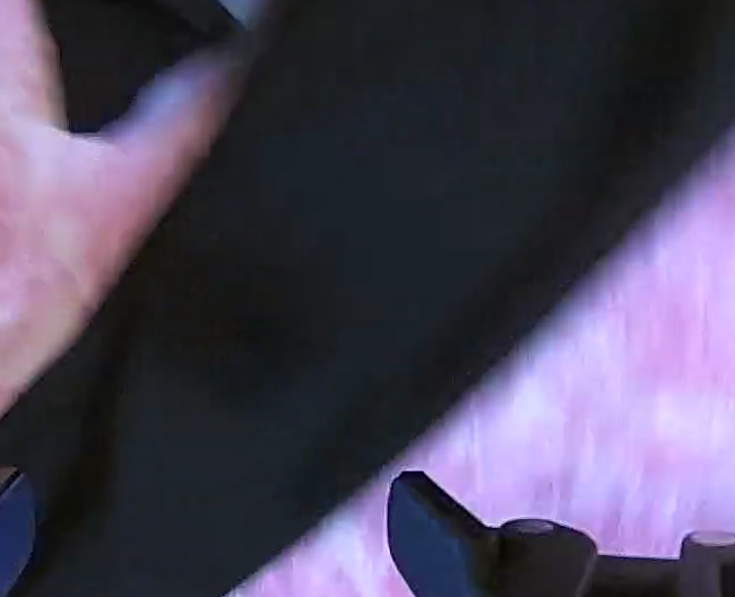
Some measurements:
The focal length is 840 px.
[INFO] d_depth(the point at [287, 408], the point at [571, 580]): 15.1 cm.
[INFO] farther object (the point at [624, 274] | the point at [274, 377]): The point at [274, 377].
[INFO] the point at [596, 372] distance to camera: 21.4 cm.
